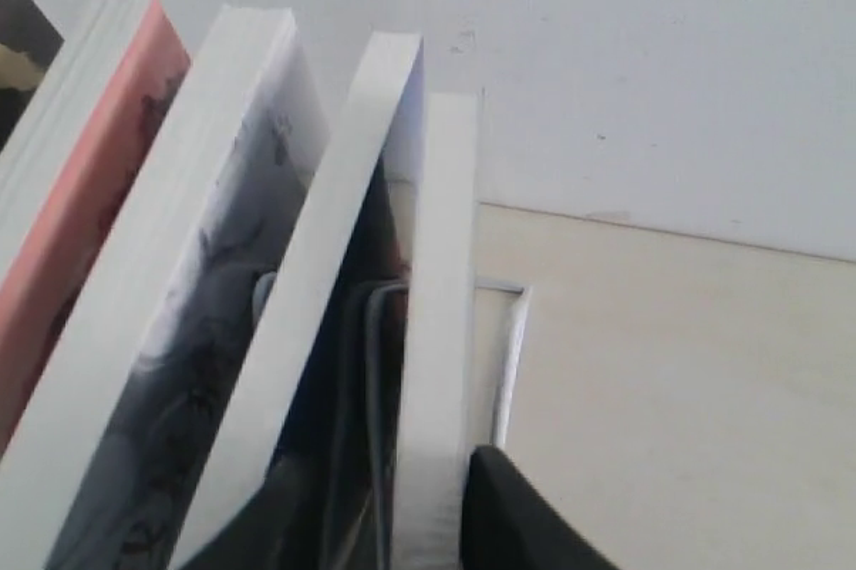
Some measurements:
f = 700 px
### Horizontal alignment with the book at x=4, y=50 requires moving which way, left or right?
For the book at x=4, y=50, it's left.

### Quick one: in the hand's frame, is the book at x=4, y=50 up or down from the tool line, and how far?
It's 7.1 cm up in the gripper's frame.

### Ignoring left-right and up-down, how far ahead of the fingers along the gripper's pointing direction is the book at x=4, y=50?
Estimated 10.6 cm.

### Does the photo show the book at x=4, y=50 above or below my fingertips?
The book at x=4, y=50 appears above the fingertips in the photo.

